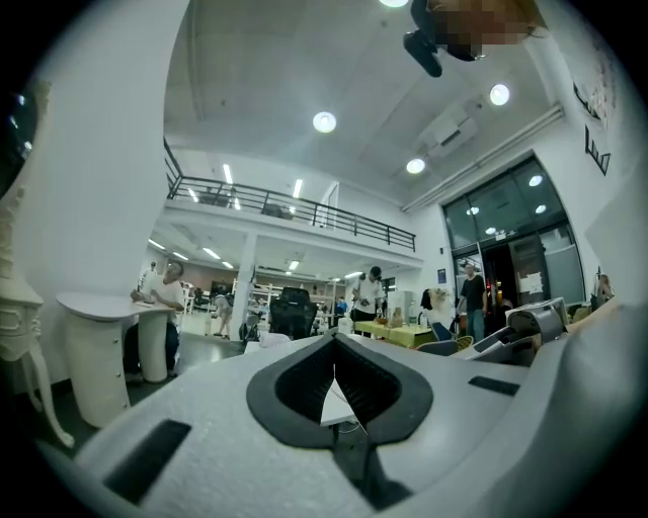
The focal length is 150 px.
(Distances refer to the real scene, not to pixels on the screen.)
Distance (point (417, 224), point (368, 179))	8.6 feet
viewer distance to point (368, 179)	17.2 feet
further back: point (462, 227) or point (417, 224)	point (417, 224)
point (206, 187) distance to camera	10.7 feet
